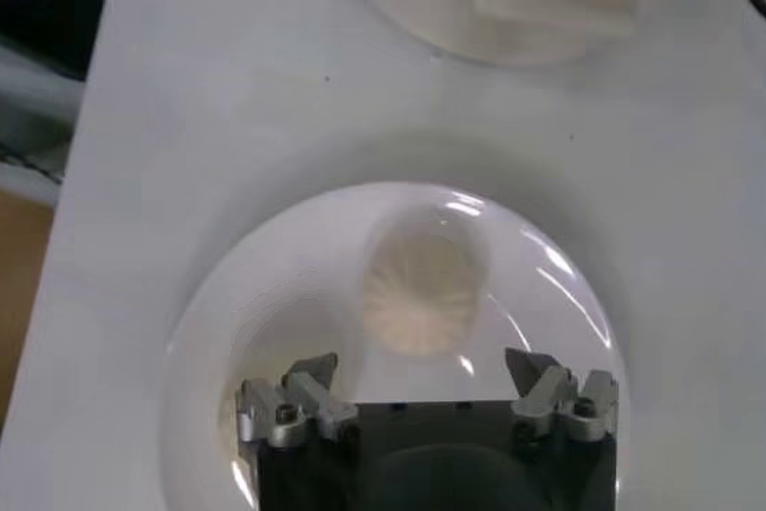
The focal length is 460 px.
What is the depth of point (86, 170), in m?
0.31
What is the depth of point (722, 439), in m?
0.35
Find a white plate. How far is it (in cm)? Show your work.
Position in the image: (274, 311)
Opposite edges: (164, 378), (586, 282)
Apparent size = √((586 - 164)² + (378 - 282)²) = 433 px
Physical size ≈ 28.8 cm
Distance from the camera = focal length × physical size / apparent size = 460 × 28.8 / 433 = 30.6 cm
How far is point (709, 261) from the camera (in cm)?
35.9
